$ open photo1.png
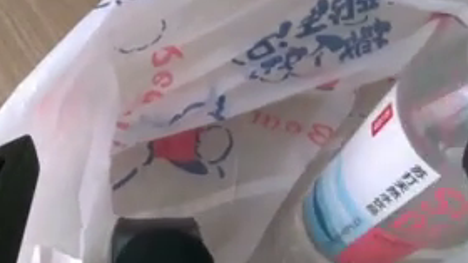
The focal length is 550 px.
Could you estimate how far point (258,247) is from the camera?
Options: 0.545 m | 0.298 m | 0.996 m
0.298 m
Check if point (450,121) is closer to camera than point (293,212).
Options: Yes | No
Yes
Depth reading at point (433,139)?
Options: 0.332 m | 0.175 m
0.175 m
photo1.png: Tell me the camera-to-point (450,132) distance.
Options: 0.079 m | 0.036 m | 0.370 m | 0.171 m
0.171 m
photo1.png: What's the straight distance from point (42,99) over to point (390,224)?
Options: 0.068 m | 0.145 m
0.145 m
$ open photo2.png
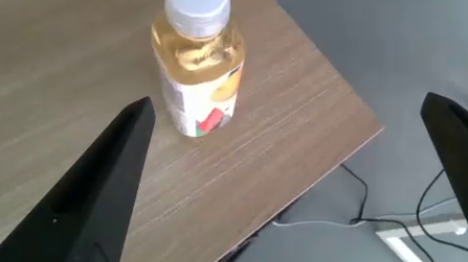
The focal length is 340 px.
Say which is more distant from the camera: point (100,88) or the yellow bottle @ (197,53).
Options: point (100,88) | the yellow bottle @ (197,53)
point (100,88)
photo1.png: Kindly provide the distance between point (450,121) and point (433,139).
0.009 m
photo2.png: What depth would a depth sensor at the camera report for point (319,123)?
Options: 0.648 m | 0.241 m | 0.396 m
0.396 m
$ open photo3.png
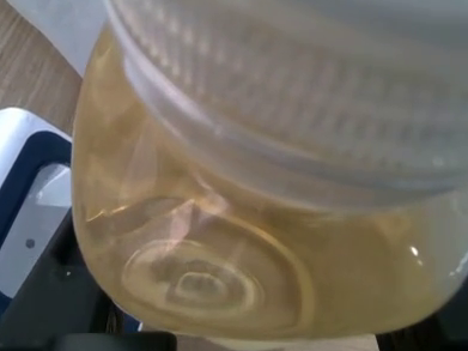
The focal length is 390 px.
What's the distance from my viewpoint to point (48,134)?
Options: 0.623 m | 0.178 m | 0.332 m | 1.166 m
0.178 m
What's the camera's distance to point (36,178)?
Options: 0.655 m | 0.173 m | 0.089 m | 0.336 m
0.173 m
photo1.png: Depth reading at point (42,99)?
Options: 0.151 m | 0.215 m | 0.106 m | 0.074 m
0.215 m
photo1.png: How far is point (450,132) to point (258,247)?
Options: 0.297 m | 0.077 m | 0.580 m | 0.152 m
0.152 m
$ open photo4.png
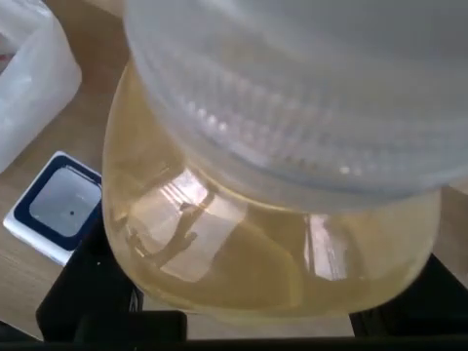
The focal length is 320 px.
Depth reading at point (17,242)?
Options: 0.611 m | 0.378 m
0.378 m
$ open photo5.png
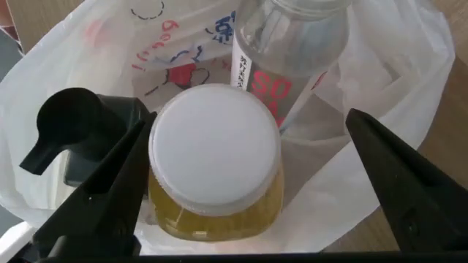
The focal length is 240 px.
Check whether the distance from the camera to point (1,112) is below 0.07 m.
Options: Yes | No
No
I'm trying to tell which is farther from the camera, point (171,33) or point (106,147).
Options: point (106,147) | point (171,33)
point (171,33)
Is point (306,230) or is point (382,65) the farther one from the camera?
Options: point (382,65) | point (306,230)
point (382,65)
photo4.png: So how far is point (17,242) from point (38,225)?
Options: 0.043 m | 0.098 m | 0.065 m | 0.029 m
0.065 m
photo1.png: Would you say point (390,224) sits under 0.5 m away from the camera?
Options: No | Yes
Yes
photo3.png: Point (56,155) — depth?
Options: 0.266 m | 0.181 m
0.181 m
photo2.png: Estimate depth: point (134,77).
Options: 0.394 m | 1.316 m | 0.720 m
0.394 m
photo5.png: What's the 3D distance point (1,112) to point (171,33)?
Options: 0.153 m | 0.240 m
0.153 m
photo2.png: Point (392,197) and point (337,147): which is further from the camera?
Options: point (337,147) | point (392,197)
point (392,197)
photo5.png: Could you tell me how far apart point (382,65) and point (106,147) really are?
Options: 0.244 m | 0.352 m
0.244 m
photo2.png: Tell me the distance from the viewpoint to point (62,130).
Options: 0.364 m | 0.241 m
0.364 m
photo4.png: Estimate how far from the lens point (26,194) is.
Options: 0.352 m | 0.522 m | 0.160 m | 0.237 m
0.352 m
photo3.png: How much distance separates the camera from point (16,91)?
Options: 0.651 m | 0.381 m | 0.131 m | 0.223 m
0.223 m
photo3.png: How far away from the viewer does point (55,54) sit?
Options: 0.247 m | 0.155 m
0.247 m
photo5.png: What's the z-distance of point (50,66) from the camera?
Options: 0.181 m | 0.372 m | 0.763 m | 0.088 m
0.181 m
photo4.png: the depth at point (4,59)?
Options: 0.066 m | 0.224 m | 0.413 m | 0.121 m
0.413 m
